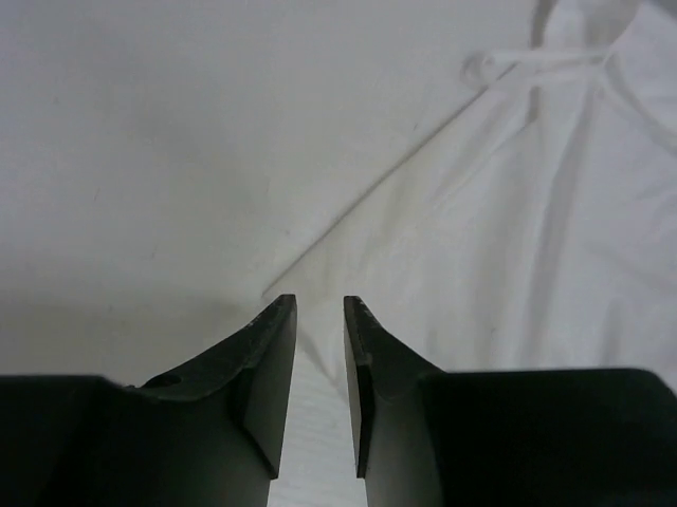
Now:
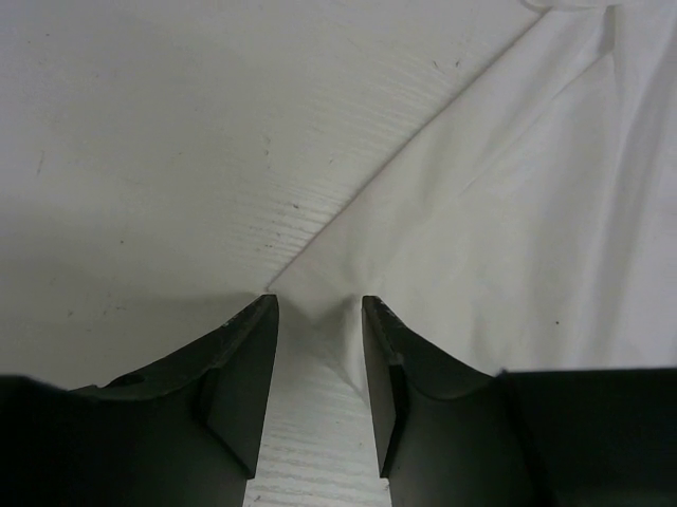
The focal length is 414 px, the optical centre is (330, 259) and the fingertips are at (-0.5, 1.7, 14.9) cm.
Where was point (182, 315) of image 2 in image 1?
[195, 317]
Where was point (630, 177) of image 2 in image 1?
[554, 217]
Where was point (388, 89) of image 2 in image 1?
[361, 144]
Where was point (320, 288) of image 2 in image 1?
[304, 299]
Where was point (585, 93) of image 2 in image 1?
[516, 152]
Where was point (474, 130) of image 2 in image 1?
[428, 178]
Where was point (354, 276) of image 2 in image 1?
[332, 290]
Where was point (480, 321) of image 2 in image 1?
[432, 329]
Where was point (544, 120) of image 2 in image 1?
[483, 172]
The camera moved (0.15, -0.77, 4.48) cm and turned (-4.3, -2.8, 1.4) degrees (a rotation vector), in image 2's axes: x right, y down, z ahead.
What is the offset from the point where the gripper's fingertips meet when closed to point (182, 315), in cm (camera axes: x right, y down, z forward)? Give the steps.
Match in image 1: (195, 317)
Lens distortion: small
Corrected for the turn = (195, 317) rotated by (4.3, 2.8, -1.4) degrees = (219, 288)
Disparity in x = 219 - 182 = 37 px
Pixels from centre = 219 - 330 = -111 px
Depth = (focal length * move right - pixels from centre * move ahead) / disparity = (414 * 0.15 - (-111) * 4.48) / 37 = (62.1 - (-497.28)) / 37 = 559.38 / 37 = 15.1 cm
Right of the camera = (x - centre x) * depth / focal length = (182 - 330) * 15.1 / 414 = -5.4 cm
Down from the camera = (y - centre y) * depth / focal length = (315 - 259) * 15.1 / 414 = 2.0 cm
Offset = (right, down, depth) - fingertips = (-5.4, 2.0, 15.1) - (-0.5, 1.7, 14.9) = (-4.9, 0.3, 0.2) cm
If I closed now, would that point be between the fingertips? maybe
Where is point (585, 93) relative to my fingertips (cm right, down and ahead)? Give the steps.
Match in image 1: (516, 152)
Lens distortion: small
Corrected for the turn = (516, 152) rotated by (4.3, 2.8, -1.4) degrees = (542, 110)
Disparity in x = 542 - 585 = -43 px
Pixels from centre = 542 - 330 = 212 px
Depth = (focal length * move right - pixels from centre * move ahead) / disparity = (414 * 0.15 - 212 * 4.48) / (-43) = (62.1 - 949.76) / (-43) = -887.66 / (-43) = 20.6 cm
Right of the camera ~ 12.8 cm
Down from the camera ~ -8.4 cm
Offset = (right, down, depth) - fingertips = (12.8, -8.4, 20.6) - (-0.5, 1.7, 14.9) = (13.3, -10.1, 5.7) cm
If I closed now, would that point be between the fingertips? no
